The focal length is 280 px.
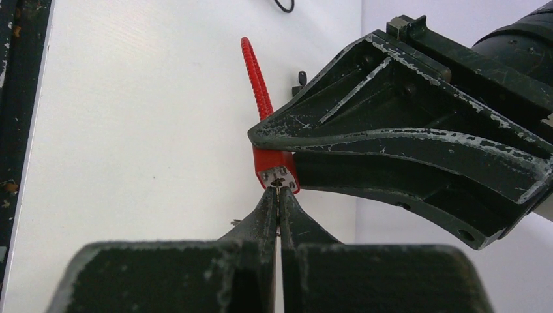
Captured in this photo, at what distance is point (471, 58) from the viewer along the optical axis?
4.76 inches

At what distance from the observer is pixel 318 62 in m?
0.636

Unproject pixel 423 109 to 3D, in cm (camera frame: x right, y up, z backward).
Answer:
(6.5, 2.1, -12.6)

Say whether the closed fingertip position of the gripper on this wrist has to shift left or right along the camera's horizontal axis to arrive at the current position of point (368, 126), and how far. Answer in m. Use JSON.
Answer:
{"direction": "right", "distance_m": 0.042}

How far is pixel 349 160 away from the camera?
167 mm

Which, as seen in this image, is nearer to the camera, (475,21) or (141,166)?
(141,166)

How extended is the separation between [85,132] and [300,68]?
0.414 meters

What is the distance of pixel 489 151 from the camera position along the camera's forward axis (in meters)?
0.095

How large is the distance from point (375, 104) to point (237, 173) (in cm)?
32.3

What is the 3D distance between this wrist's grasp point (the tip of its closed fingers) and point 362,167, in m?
0.052

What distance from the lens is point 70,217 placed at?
26.8 cm

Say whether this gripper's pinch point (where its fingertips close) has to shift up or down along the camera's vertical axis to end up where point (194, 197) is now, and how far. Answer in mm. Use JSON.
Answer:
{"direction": "down", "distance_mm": 37}

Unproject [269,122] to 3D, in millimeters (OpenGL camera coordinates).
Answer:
(-5, 19, -151)

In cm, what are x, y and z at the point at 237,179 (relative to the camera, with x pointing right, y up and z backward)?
(-6.5, -3.5, -43.6)

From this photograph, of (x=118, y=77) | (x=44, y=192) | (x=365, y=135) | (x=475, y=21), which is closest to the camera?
(x=365, y=135)

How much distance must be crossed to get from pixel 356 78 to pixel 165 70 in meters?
0.278

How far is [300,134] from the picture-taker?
0.140 m

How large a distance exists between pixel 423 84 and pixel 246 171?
356mm

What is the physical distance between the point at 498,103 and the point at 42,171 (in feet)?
1.106

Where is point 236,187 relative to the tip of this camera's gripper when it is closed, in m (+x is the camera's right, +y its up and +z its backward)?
(-0.065, -0.029, -0.285)

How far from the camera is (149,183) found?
329mm

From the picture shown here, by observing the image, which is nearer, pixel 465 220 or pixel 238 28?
pixel 465 220

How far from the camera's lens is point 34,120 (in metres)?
0.250

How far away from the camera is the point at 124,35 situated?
1.021 ft

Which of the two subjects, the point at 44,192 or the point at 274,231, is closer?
the point at 274,231

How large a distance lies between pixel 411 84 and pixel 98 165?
298mm

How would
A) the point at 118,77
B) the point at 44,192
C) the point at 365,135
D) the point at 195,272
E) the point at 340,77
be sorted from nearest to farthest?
the point at 195,272
the point at 365,135
the point at 340,77
the point at 44,192
the point at 118,77
